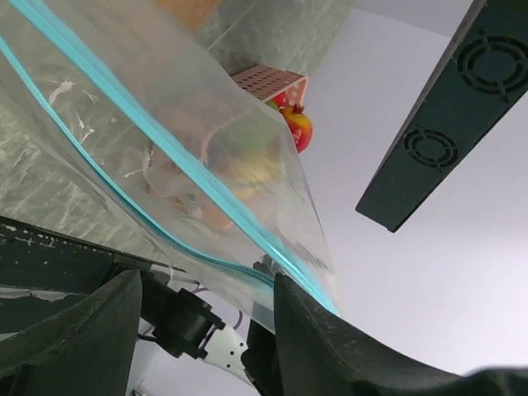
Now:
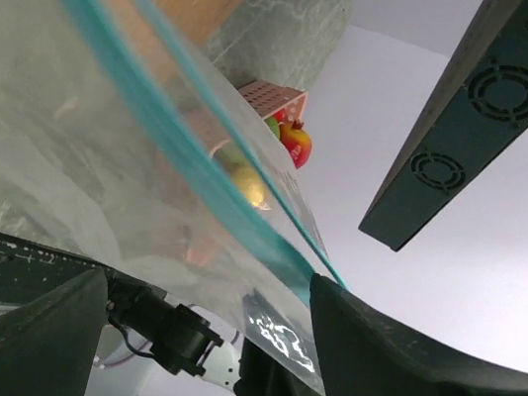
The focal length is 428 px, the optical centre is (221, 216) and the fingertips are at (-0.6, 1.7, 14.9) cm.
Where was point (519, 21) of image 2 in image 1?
out of view
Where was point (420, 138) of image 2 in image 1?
[413, 115]
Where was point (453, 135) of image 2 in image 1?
[444, 110]
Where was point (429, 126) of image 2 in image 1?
[421, 102]
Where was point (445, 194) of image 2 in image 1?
[439, 172]
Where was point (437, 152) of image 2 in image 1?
[429, 129]
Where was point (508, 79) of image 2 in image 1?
[497, 50]
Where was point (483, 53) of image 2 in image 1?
[471, 25]
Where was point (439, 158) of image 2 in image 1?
[432, 135]
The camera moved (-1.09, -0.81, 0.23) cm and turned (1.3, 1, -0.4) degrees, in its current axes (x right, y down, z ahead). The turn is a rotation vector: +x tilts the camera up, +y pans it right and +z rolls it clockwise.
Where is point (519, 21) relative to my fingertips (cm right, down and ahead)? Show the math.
Same point in image 1: out of view, so can't triangulate
Estimated depth ≈ 19.9 cm
Right of the camera ≈ 14.1 cm
Down from the camera ≈ -9.2 cm
Offset = (right, down, depth) - fingertips = (14.1, -9.2, 19.9) - (-0.6, 1.7, 14.9) = (14.7, -10.9, 5.0) cm
Would the fingertips close on that exact spot? no
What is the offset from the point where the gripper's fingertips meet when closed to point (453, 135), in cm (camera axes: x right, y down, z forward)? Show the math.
Same point in image 1: (444, 110)
Lens distortion: small
With the camera's turn undone = (444, 110) rotated by (-1.3, -1, 0.4) degrees = (434, 123)
Shift in x = 434 - 453 = -19 px
Pixels from centre = 434 - 221 = 213 px
Depth = (focal length * move right - pixels from centre * move ahead) / shift = (428 * (-1.09) - 213 * 0.23) / (-19) = (-466.52 - 48.99) / (-19) = -515.51 / (-19) = 27.1 cm
Right of the camera ≈ 14.8 cm
Down from the camera ≈ -5.2 cm
Offset = (right, down, depth) - fingertips = (14.8, -5.2, 27.1) - (-0.6, 1.7, 14.9) = (15.4, -6.9, 12.2) cm
Would the fingertips close on that exact spot? no
